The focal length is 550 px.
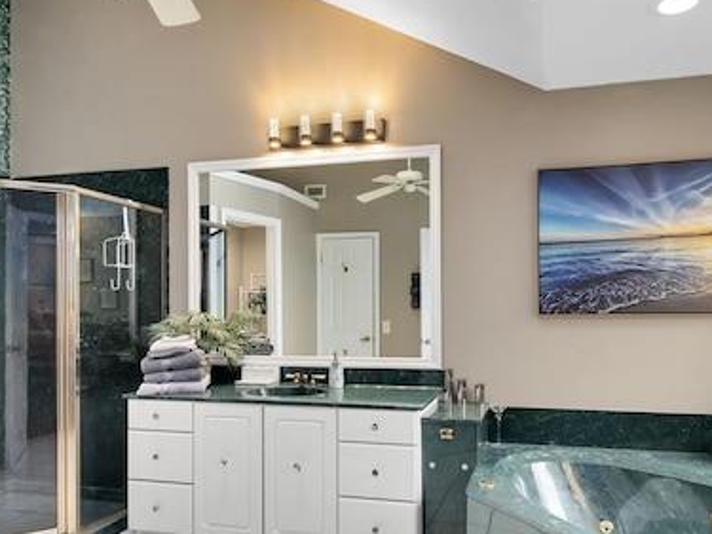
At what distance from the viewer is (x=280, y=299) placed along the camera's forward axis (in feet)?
10.8

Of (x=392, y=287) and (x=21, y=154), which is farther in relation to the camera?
(x=21, y=154)

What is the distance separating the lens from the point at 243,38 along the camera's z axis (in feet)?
11.3

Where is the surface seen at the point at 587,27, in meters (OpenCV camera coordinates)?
(0.92, -0.94, 2.18)

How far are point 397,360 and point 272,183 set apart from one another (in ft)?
4.19

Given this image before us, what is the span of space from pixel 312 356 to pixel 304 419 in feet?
1.79

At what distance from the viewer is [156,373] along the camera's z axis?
305 cm

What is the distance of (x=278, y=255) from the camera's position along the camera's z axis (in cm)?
329

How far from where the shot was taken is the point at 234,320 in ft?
10.9

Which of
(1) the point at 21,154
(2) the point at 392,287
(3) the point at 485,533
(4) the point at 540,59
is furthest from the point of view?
(1) the point at 21,154

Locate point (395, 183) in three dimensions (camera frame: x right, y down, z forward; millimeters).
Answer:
(235, -460, 3117)

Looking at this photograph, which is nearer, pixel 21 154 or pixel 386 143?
pixel 386 143

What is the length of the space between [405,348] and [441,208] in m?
0.80

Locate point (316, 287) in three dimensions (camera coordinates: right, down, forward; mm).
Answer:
(-216, 127, 3190)

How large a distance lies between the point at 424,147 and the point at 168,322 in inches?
69.3

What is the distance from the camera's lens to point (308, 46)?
10.8ft

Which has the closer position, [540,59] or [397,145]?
[540,59]

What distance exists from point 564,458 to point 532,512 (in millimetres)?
735

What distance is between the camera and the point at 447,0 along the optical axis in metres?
2.31

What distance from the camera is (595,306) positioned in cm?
273

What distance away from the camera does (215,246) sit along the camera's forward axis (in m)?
3.44

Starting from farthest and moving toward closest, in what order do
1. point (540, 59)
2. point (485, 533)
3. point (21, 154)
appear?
point (21, 154) → point (540, 59) → point (485, 533)

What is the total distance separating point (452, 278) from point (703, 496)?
5.04 feet
